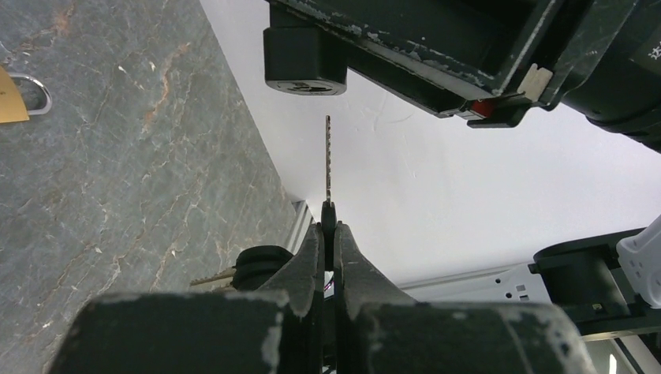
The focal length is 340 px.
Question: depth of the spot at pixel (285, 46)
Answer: 11 centimetres or so.

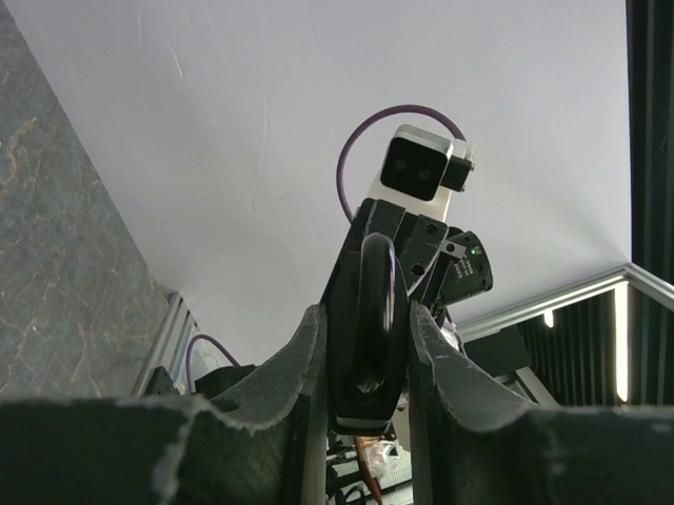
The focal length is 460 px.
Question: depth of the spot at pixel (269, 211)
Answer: 83 centimetres or so.

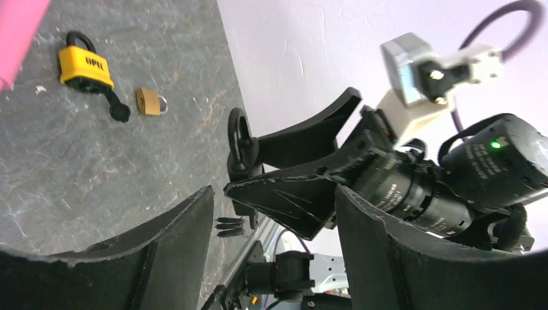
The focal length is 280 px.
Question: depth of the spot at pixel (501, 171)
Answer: 19 centimetres or so.

